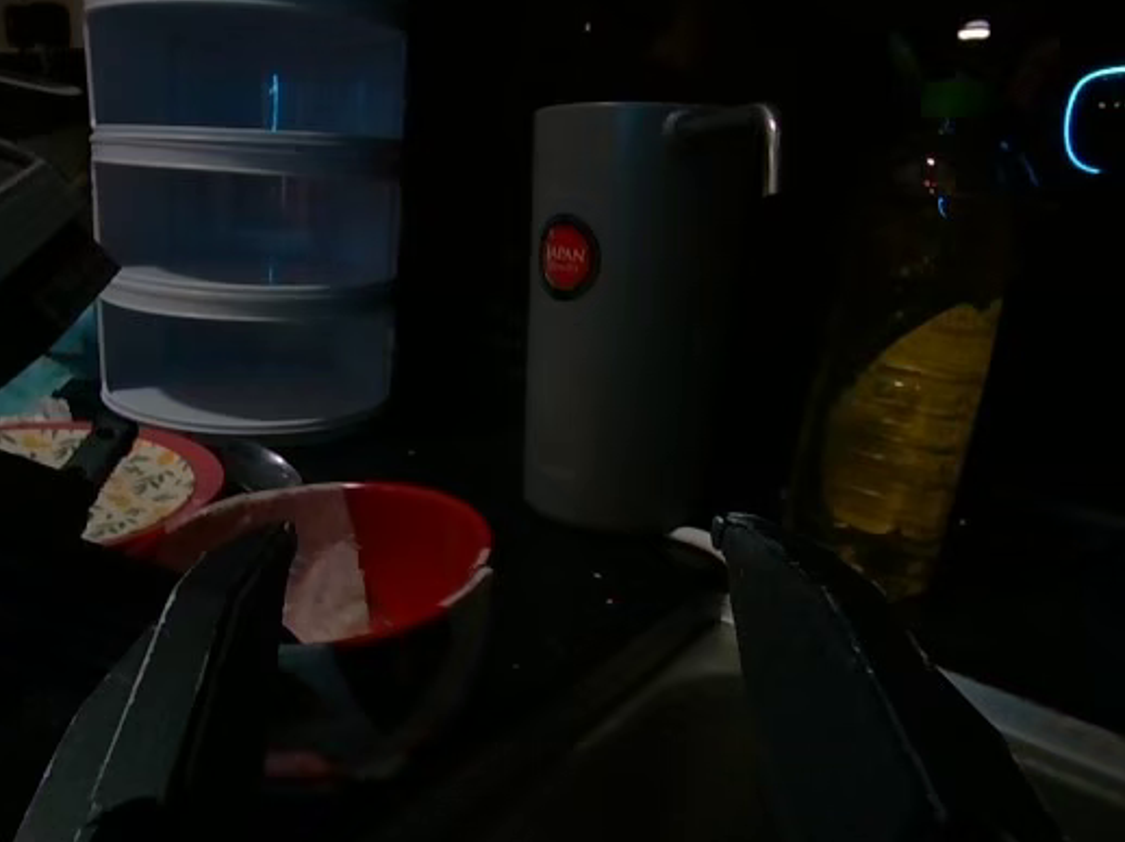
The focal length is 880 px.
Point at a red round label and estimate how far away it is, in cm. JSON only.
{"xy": [567, 244], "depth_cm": 48.2}
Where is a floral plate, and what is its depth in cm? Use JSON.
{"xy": [170, 474], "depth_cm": 53.2}
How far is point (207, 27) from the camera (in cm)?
58.6
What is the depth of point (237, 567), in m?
0.094
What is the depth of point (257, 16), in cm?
58.4
